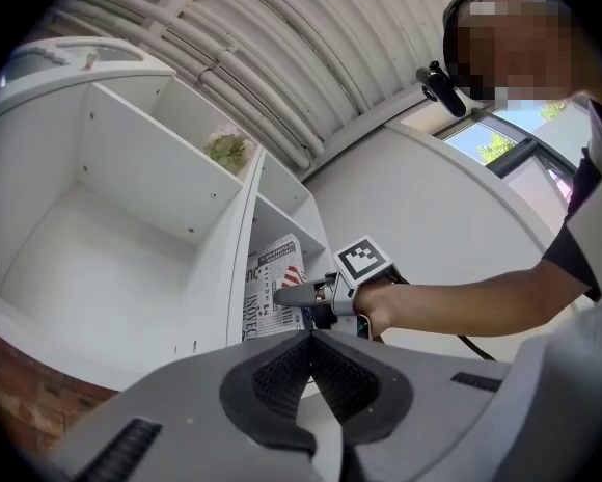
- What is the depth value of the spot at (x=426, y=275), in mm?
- The depth is 542 mm.
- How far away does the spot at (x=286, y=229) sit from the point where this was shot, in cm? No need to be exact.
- The camera is 41 cm from the spot at (x=286, y=229).
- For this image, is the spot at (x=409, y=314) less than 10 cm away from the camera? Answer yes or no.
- No.
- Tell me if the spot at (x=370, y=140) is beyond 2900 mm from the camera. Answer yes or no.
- No.
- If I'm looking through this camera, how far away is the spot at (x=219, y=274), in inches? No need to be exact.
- 7 in, roughly.
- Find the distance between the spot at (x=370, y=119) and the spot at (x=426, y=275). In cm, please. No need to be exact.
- My estimate is 147 cm.
